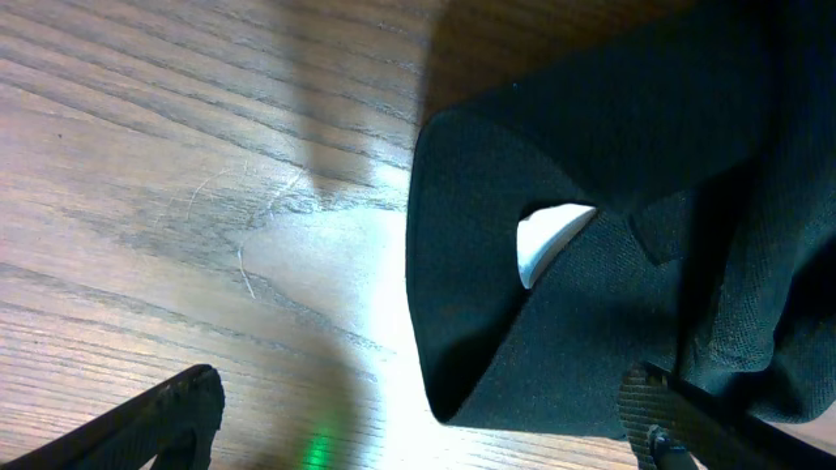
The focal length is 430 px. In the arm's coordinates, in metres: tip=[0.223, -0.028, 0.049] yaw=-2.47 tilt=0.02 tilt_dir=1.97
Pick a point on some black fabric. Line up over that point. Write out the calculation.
Black fabric: at (669, 131)
Where the gripper would land: (419, 263)
Gap right in the image ≈ 0.057 m
Gap up in the image ≈ 0.051 m
Image right, in the arm's axes = (cos(yaw), sin(yaw)) = (cos(-2.47), sin(-2.47)) = (-0.783, -0.622)
Image up, in the arm's axes = (-sin(yaw), cos(yaw)) = (0.622, -0.783)
Move = gap right · image right + gap up · image up = 0.057 · (-0.783, -0.622) + 0.051 · (0.622, -0.783) = (-0.013, -0.075) m
Target = tip + move = (0.223, -0.028) + (-0.013, -0.075) = (0.210, -0.103) m
Distance to move = √((-0.013)² + (-0.075)²) = 0.076 m
Lined up before the move (within 0.02 m)? 0.076 ≥ 0.02, so no
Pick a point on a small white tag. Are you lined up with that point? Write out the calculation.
Small white tag: at (546, 229)
Where the gripper would land: (419, 263)
Gap right in the image ≈ 0.042 m
Gap up in the image ≈ 0.011 m
Image right, in the arm's axes = (cos(yaw), sin(yaw)) = (cos(-2.47), sin(-2.47)) = (-0.783, -0.622)
Image up, in the arm's axes = (-sin(yaw), cos(yaw)) = (0.622, -0.783)
Move = gap right · image right + gap up · image up = 0.042 · (-0.783, -0.622) + 0.011 · (0.622, -0.783) = (-0.026, -0.035) m
Target = tip + move = (0.223, -0.028) + (-0.026, -0.035) = (0.197, -0.063) m
Distance to move = √((-0.026)² + (-0.035)²) = 0.044 m
Lined up (within 0.02 m)? 0.044 ≥ 0.02, so no
